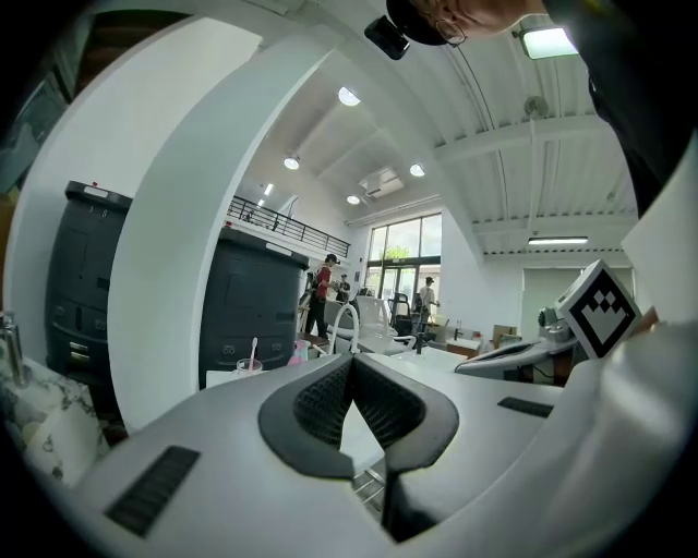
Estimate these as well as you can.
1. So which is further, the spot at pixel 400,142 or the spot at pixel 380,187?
the spot at pixel 380,187
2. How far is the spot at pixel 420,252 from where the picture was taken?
approximately 5.41 m
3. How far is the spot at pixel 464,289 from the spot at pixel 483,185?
approximately 3.21 m
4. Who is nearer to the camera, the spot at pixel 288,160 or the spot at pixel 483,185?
the spot at pixel 483,185
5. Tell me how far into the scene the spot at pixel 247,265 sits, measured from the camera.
approximately 0.63 m
